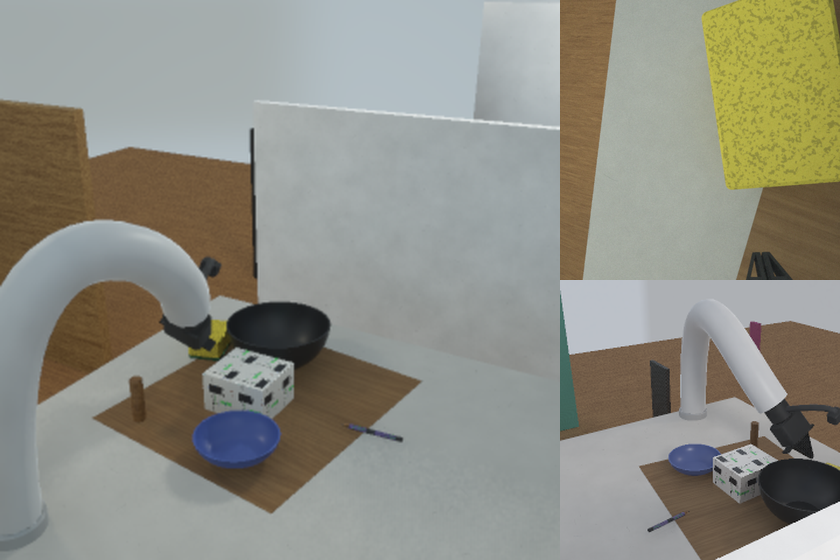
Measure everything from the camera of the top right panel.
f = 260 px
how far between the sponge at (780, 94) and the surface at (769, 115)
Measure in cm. The segment joining the sponge at (780, 94) and the surface at (769, 115) has a length of 1.1cm.
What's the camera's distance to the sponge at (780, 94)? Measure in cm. The depth of the sponge at (780, 94) is 12.3cm.
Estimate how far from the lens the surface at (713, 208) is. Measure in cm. The camera sees the surface at (713, 208) at a depth of 17.8cm.
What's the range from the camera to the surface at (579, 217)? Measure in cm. The surface at (579, 217) lies at roughly 143.1cm from the camera.
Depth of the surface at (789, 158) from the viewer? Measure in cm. The scene depth at the surface at (789, 158) is 12.2cm.
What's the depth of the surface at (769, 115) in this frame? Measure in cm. Looking through the camera, the surface at (769, 115) is about 12.5cm away.
